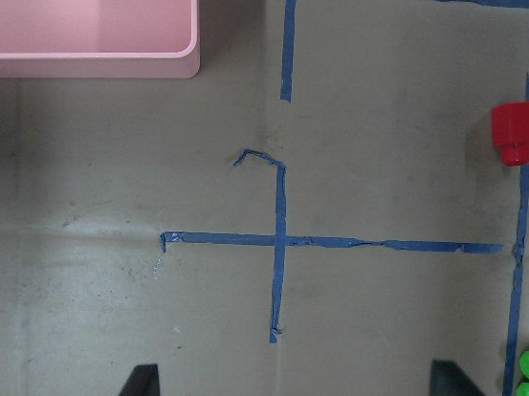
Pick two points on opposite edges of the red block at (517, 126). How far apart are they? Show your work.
True size ≈ 5.6 cm
Edge pixels: (517, 102), (517, 165)
Size in pixels = 165 - 102 = 63 px
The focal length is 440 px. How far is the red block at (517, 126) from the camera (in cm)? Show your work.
Distance from the camera = focal length * true size / size in pixels = 440 * 5.6 / 63 = 39.1 cm
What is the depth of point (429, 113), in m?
0.431
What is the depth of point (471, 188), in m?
0.436
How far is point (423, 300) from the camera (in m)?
0.442
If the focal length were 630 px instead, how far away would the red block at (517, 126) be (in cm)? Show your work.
Distance from the camera = focal length * true size / size in pixels = 630 * 5.6 / 63 = 56.0 cm
